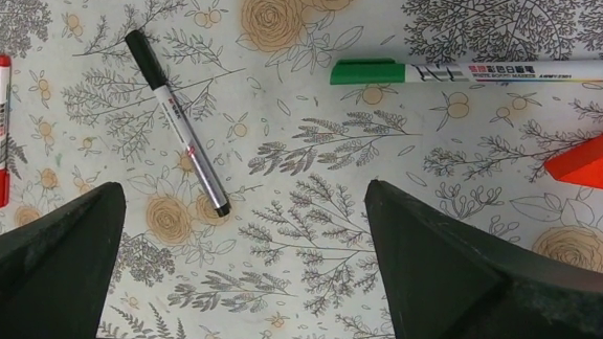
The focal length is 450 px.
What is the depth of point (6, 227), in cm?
41.8
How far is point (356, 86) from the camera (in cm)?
27.1
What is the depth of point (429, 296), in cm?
9.9
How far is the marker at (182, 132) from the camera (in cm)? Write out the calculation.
True size ≈ 14.1 cm
Endpoints: (132, 32), (225, 215)
Size in the image = √((225 − 132)² + (215 − 32)²) = 205 px
Depth = focal length × true size ÷ size in the image = 450 × 14.1 ÷ 205 = 31.0 cm
